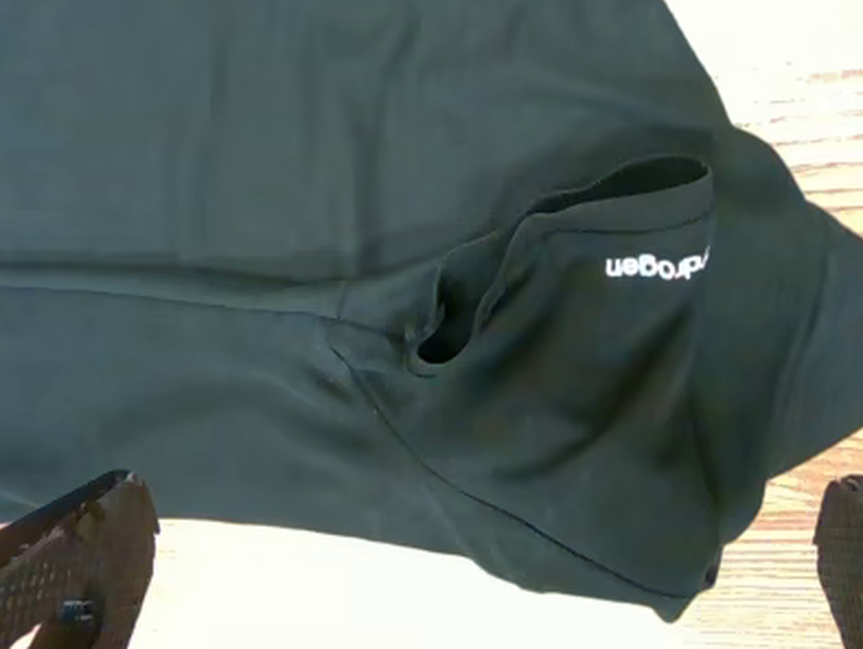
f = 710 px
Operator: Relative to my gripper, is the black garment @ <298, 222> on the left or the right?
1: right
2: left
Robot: 2
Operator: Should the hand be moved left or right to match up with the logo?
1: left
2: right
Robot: 2
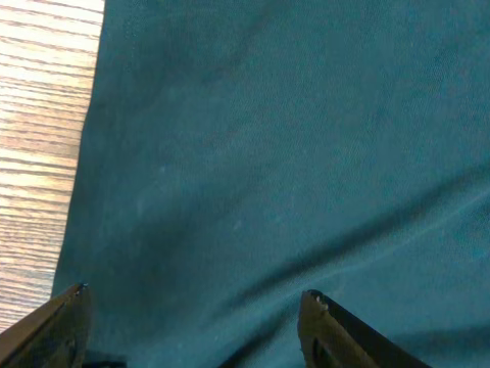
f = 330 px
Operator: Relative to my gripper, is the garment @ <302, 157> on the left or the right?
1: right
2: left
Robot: 1
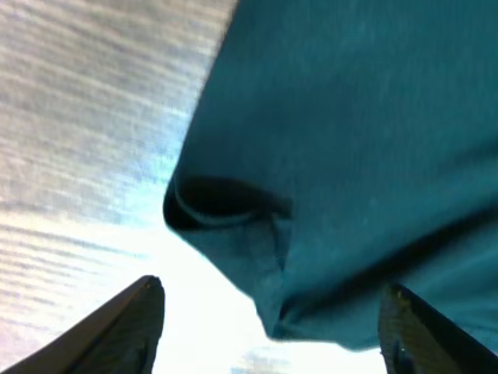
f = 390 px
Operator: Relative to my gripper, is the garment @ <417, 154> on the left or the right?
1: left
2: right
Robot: 2
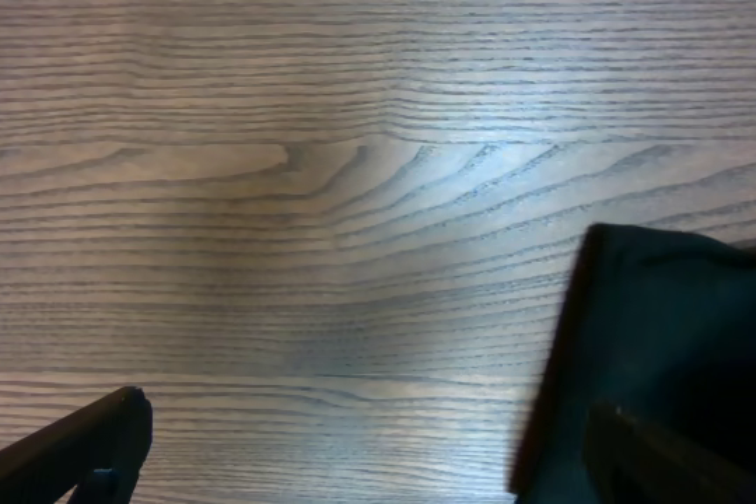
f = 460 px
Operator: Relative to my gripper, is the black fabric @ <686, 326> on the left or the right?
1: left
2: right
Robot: 2
